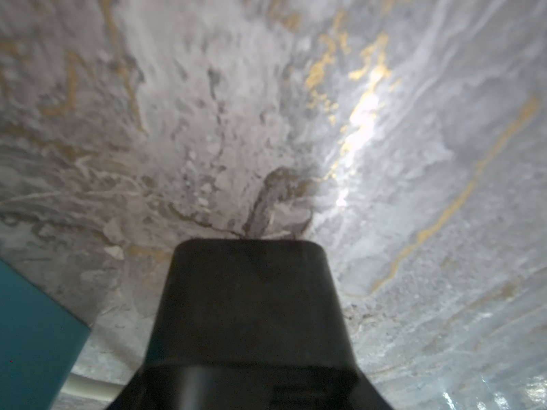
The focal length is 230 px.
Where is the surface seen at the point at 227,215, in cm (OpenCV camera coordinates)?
(-1.3, 0.3, 6.3)

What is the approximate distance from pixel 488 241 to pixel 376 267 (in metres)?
0.032

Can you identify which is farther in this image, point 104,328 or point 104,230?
point 104,328

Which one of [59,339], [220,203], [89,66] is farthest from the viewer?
[59,339]

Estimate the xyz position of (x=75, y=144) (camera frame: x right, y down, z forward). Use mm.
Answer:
(-45, -13, 47)

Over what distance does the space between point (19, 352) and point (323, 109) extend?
114 mm

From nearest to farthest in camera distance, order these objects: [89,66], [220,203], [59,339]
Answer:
[89,66]
[220,203]
[59,339]

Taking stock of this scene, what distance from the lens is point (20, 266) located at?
6.9 cm

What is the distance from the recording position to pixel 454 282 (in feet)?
0.287

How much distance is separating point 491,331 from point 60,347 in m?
0.179

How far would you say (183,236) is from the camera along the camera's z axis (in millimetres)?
66

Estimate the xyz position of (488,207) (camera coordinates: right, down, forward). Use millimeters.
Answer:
(57, 1, 67)

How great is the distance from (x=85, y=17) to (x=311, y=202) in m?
0.057

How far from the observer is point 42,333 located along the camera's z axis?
75 mm

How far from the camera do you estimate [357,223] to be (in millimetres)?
68

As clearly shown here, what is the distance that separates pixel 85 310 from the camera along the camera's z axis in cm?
8.6

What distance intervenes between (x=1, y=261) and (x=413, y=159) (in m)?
0.124

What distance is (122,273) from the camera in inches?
2.92

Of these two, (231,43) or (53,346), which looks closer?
(231,43)

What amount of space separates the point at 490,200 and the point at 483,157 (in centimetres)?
1.5

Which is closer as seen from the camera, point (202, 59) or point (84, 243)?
point (202, 59)

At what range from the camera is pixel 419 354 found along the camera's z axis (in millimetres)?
124

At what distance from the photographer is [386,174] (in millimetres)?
59
